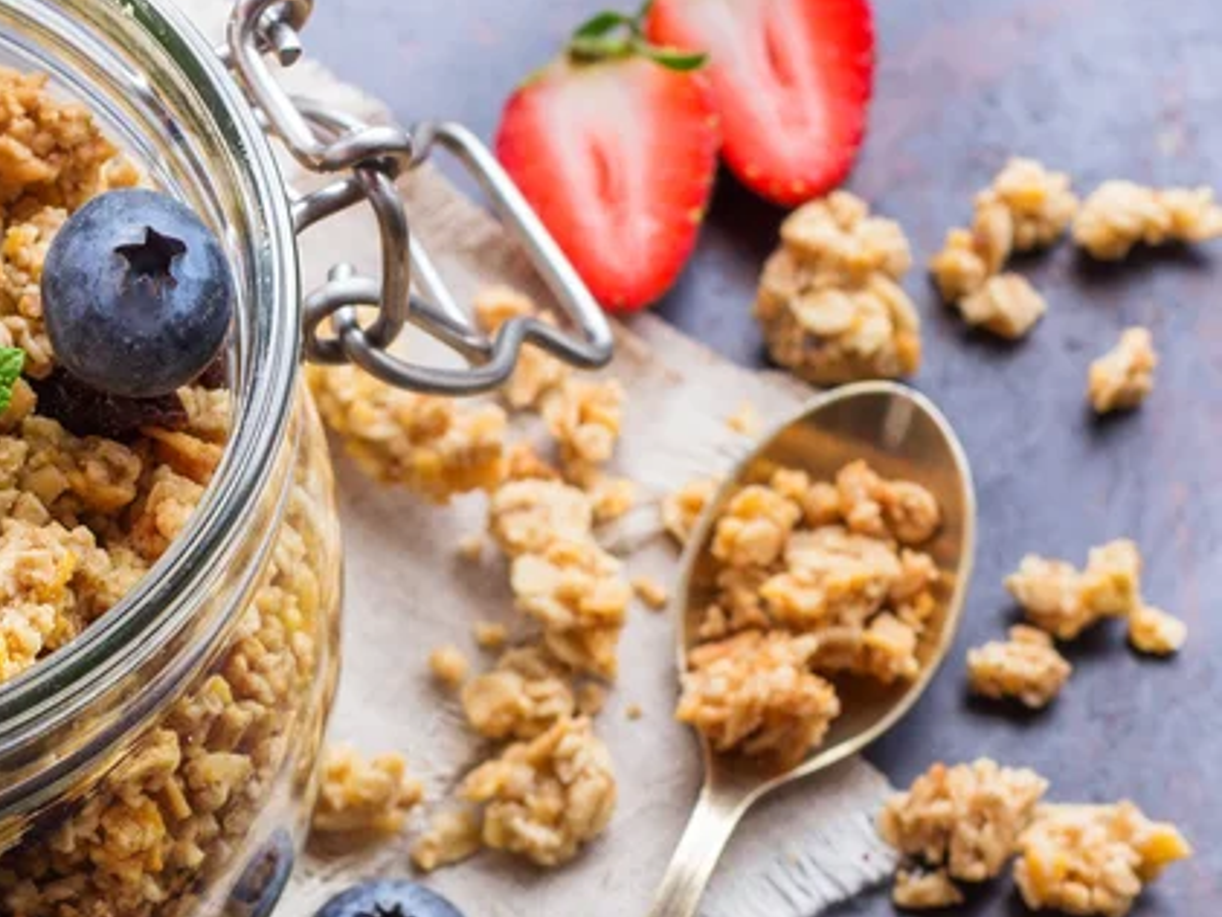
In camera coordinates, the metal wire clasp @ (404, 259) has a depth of 12.5 in.
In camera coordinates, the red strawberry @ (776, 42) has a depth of 15.8 in.
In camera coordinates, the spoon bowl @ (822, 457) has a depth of 15.1 in.
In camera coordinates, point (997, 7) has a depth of 16.5 in.
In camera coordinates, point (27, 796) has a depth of 11.6 in.
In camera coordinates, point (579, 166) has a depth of 15.5 in.
